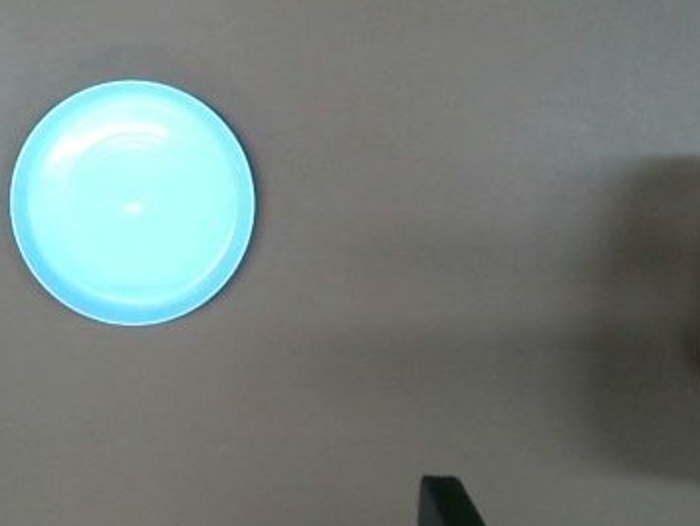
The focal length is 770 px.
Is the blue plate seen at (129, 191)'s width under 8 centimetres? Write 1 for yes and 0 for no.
0
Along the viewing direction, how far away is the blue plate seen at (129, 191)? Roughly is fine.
The blue plate seen at (129, 191) has a depth from the camera of 23 inches.
